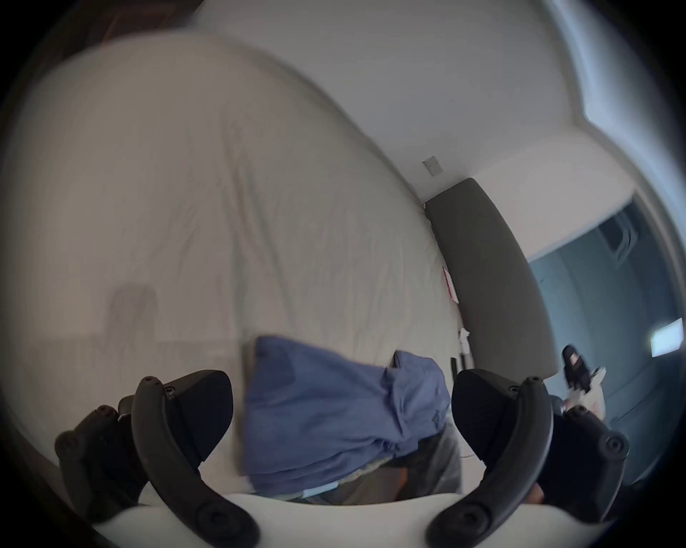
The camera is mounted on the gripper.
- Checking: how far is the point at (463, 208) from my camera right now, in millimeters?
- 1301 millimeters, roughly.
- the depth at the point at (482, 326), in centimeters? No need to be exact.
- I'd say 95 centimeters.
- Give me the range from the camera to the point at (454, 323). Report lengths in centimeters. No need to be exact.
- It's roughly 86 centimeters from the lens.
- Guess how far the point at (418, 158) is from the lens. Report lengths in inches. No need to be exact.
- Close to 49 inches.
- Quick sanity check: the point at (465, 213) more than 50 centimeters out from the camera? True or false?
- True.
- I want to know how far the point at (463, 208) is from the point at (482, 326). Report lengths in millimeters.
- roughly 869 millimeters
